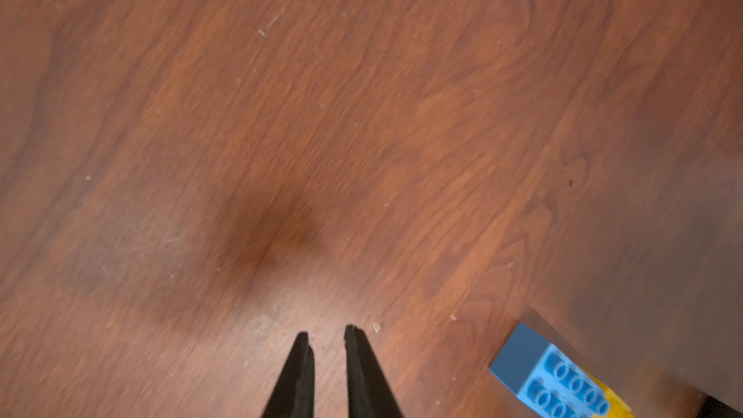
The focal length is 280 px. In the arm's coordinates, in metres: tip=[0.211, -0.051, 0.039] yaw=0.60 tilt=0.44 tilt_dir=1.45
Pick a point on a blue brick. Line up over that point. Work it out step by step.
Blue brick: at (531, 366)
Where the gripper would land: (315, 290)
Offset right in the image ≈ 0.109 m
Offset up in the image ≈ -0.049 m
Image right, in the arm's axes = (cos(yaw), sin(yaw)) = (cos(0.60), sin(0.60)) = (0.825, 0.565)
Image up, in the arm's axes = (-sin(yaw), cos(yaw)) = (-0.565, 0.825)
Move = offset right · image right + offset up · image up = 0.109 · (0.825, 0.565) + (-0.049) · (-0.565, 0.825) = (0.118, 0.021) m
Goal = tip + move = (0.211, -0.051) + (0.118, 0.021) = (0.329, -0.030) m
Length of the move = √(0.118² + 0.021²) = 0.120 m
Already lined up (within 0.02 m)? 0.120 ≥ 0.02, so no
